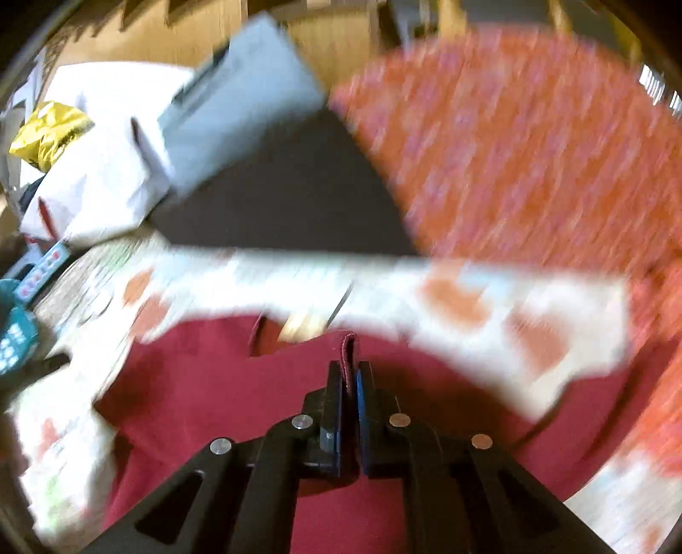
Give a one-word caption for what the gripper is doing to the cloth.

Gripping

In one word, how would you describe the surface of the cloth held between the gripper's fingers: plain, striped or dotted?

Plain

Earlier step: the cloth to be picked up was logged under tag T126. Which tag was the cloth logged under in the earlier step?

Tag T126

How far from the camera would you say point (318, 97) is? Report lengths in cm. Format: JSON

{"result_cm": 29.0}

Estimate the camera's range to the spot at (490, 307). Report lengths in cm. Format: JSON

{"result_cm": 27.5}

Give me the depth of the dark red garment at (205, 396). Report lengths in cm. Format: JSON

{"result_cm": 21.1}

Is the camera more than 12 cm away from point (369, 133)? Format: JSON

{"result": true}

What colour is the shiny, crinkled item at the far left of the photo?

It is gold.

